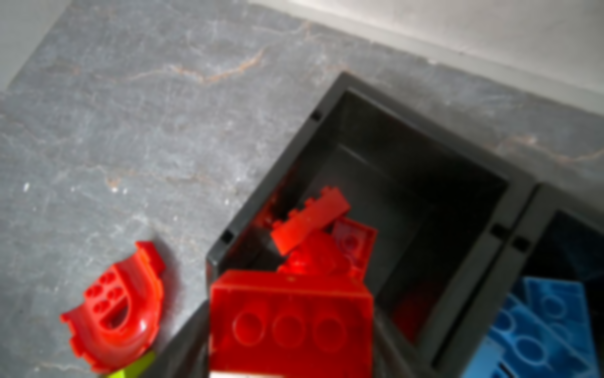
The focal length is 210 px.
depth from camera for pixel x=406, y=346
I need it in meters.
0.067
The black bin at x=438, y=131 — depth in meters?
0.120
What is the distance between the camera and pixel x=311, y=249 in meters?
0.147
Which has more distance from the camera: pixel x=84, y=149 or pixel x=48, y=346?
pixel x=84, y=149
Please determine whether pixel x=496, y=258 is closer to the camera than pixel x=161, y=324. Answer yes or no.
yes
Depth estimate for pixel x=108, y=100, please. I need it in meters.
0.272
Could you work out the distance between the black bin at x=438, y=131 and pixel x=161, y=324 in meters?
0.266
